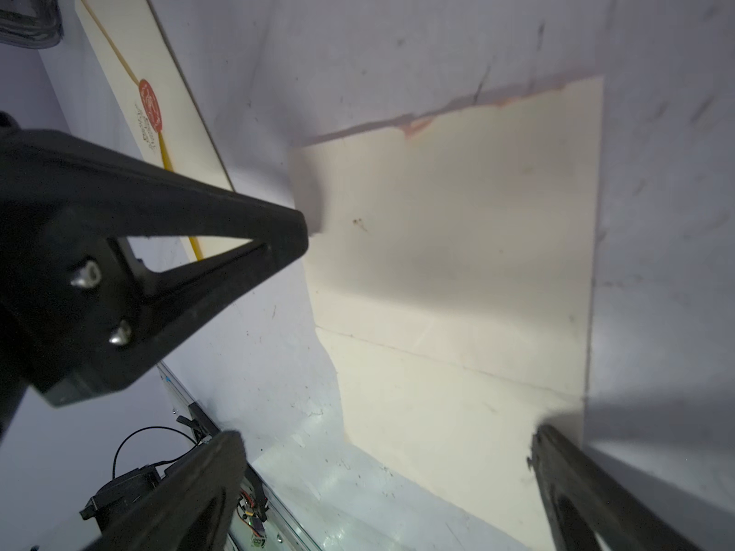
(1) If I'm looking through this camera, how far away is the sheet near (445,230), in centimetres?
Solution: 9.4
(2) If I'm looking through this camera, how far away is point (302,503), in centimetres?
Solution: 28.8
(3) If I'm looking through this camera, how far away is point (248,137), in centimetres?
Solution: 14.9
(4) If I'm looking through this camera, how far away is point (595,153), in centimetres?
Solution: 6.3
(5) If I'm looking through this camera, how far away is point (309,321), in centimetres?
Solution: 16.8
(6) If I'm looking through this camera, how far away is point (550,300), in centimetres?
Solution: 8.0
